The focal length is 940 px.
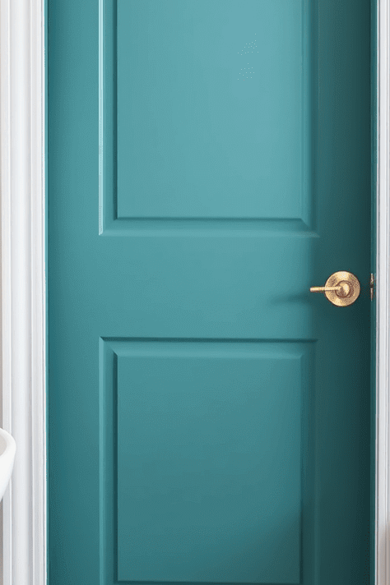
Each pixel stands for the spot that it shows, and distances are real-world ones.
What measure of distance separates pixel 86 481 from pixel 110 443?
9cm

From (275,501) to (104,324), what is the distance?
0.49 meters

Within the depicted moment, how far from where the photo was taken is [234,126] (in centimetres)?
185

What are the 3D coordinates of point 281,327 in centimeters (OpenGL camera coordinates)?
(17, -7, -190)

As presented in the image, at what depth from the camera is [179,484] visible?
6.38 ft

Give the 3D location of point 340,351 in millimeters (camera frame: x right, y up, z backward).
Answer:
(292, -116, -1907)

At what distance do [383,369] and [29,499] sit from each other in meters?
0.73

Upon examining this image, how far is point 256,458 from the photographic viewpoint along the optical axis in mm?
1931

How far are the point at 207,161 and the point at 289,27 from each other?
1.02ft

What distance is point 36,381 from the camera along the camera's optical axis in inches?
73.2

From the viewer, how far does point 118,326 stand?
75.3 inches

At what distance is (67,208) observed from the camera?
6.22ft

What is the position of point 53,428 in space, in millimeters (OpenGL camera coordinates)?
(-287, -273, -1951)

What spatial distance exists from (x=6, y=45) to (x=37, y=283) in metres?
0.46

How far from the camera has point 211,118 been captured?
72.8 inches

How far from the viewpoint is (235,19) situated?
1.82 m

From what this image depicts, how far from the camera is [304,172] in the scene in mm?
1862

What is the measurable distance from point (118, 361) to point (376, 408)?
1.70ft
